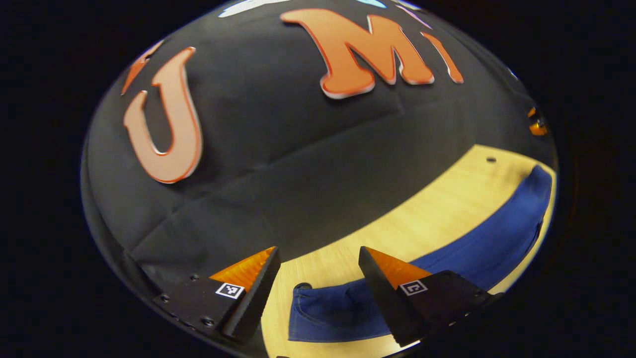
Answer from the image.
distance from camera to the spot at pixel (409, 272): 3.3 in
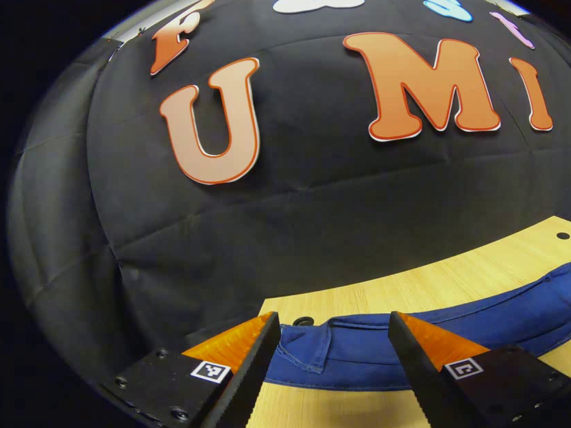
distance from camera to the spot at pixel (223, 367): 2.8 in
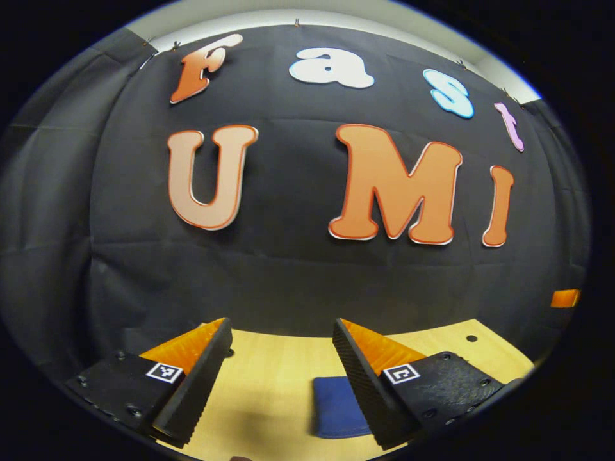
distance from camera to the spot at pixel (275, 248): 21.4 in
